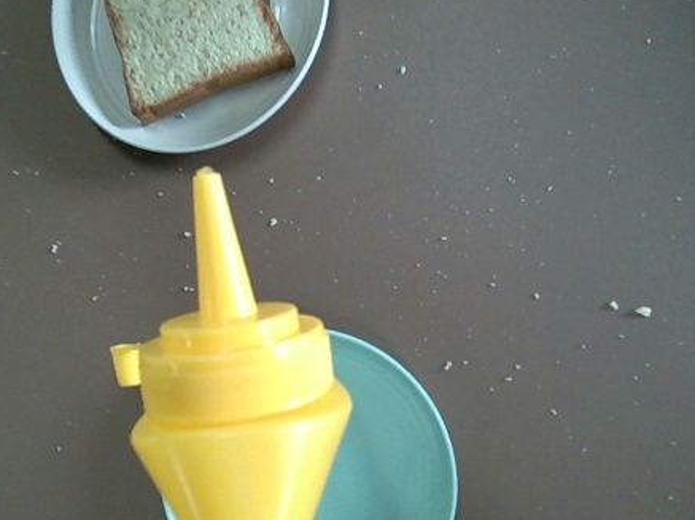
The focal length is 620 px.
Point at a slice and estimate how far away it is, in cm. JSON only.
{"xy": [191, 16], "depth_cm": 40.7}
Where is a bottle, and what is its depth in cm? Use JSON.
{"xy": [240, 428], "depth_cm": 11.0}
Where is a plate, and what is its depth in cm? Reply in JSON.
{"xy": [212, 123], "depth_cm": 42.6}
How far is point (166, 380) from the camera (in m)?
0.115
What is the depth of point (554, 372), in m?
0.387
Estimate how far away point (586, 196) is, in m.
0.379
